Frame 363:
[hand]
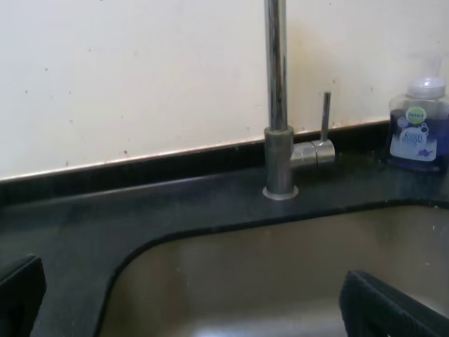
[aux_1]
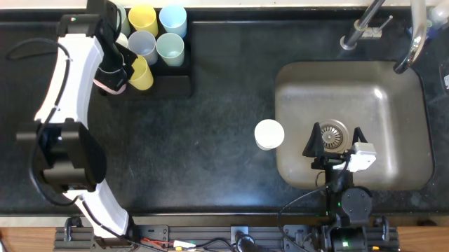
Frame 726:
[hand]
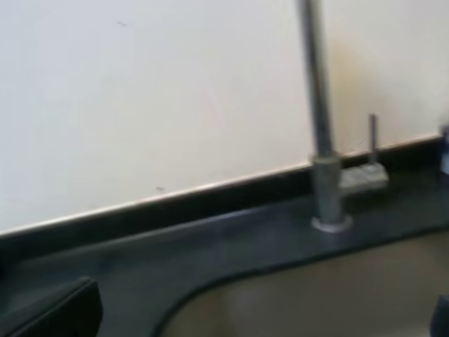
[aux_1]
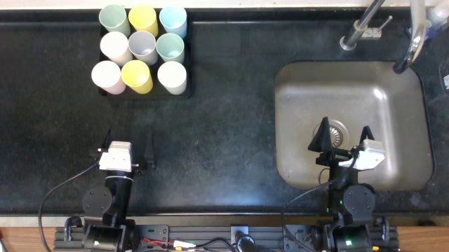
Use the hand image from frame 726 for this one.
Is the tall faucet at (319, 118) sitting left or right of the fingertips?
To reach the tall faucet at (319, 118), the hand has to go right.

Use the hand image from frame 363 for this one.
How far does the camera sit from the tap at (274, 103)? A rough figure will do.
Seen from the camera, the tap at (274, 103) lies at a depth of 38 centimeters.

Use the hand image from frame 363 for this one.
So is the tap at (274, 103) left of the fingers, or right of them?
To bring the tool in line with the tap at (274, 103), nudge it right.

